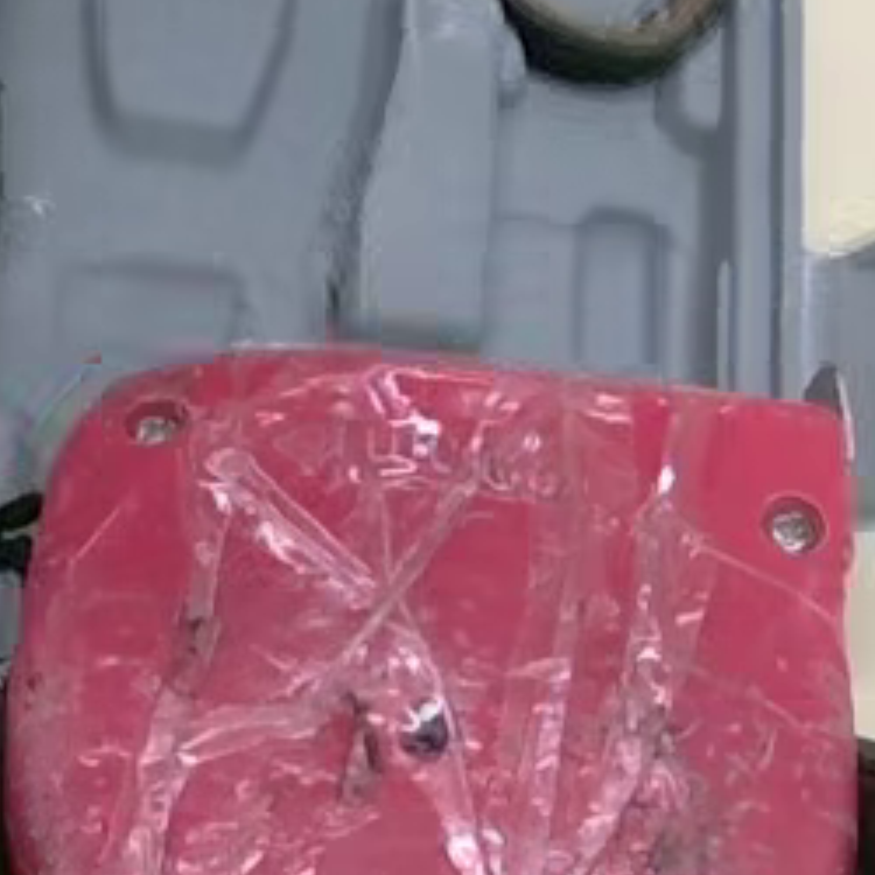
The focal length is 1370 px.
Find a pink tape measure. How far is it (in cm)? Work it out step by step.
Location: (435, 771)
Edges: (4, 756), (852, 823)
Apparent size = sqrt((852 - 4)^2 + (823 - 756)^2) = 851 px
Real size: about 5.6 cm
Depth = focal length * real size / apparent size = 1370 * 5.6 / 851 = 9.0 cm
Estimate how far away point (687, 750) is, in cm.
9.1
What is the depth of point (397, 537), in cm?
9.5
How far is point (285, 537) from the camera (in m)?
0.09
